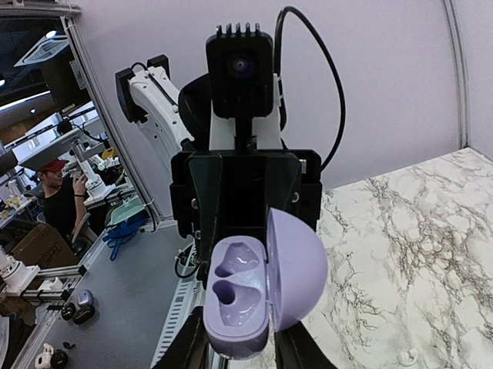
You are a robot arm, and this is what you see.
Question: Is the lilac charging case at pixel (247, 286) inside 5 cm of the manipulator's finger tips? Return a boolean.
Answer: true

